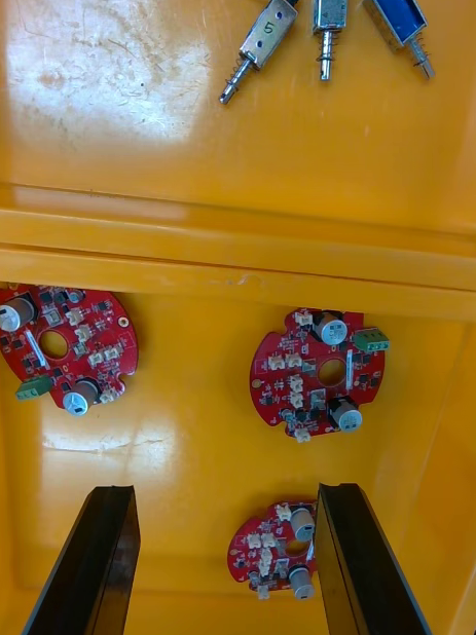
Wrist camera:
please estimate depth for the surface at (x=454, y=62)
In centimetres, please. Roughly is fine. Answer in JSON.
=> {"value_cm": 21}
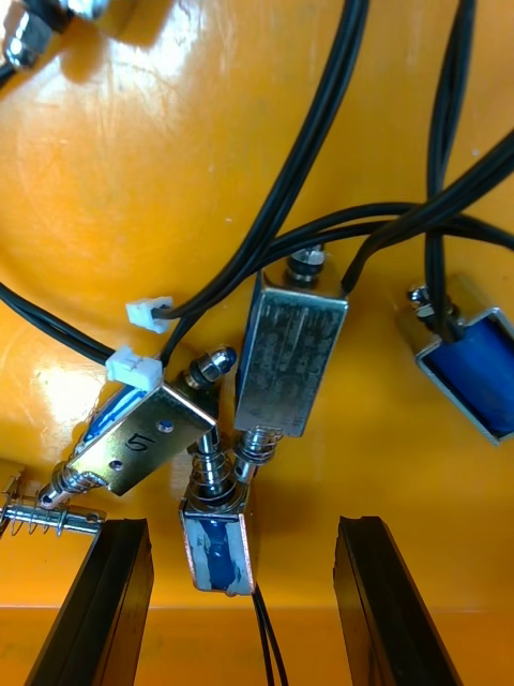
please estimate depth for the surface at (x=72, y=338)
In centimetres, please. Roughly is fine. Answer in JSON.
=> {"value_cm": 8}
